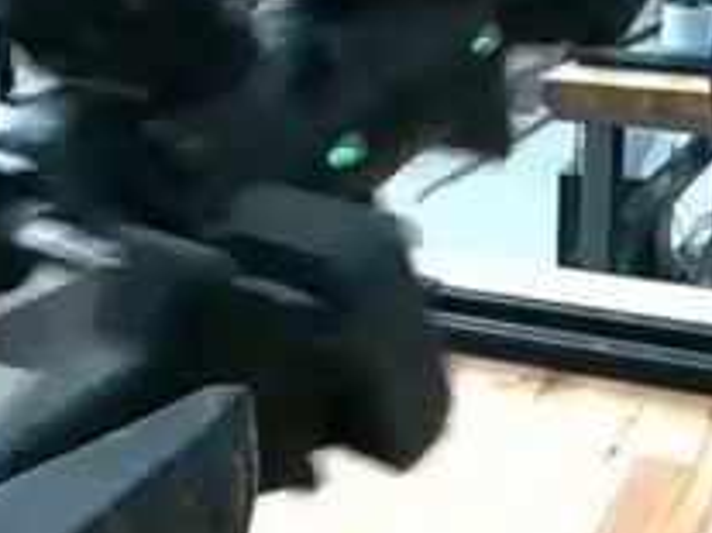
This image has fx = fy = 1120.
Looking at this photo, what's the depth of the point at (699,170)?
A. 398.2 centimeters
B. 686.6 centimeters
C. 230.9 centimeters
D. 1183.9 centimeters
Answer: C
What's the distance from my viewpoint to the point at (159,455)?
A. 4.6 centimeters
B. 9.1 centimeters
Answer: B
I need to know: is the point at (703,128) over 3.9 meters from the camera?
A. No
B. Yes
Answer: A
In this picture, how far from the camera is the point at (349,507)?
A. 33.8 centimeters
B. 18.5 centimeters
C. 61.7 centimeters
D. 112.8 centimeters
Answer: C
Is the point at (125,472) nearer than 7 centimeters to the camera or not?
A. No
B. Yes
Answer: A
